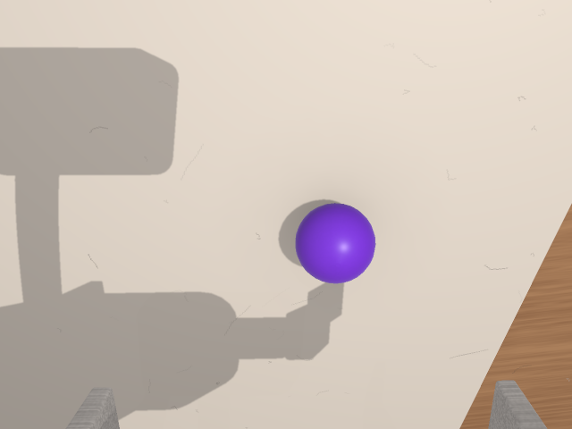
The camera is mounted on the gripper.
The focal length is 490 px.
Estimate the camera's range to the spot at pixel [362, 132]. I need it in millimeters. 199 mm.
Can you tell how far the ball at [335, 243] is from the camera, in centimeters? 18.7 cm.
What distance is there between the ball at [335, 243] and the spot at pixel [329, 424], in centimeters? 14.0 cm.
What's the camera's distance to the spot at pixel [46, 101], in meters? 0.196 m.
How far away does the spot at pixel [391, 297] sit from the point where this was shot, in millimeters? 236 mm.
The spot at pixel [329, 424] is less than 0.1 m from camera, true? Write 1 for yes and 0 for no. 0
